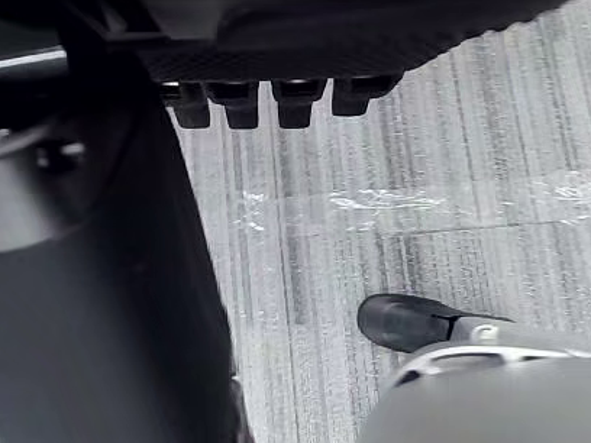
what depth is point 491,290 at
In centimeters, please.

59.3 cm

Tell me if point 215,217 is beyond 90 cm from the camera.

no

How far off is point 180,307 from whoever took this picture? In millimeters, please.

62 mm

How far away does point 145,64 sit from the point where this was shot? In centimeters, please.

6.2 cm

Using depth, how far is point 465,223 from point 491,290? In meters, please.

0.088 m

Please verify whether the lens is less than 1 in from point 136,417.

no

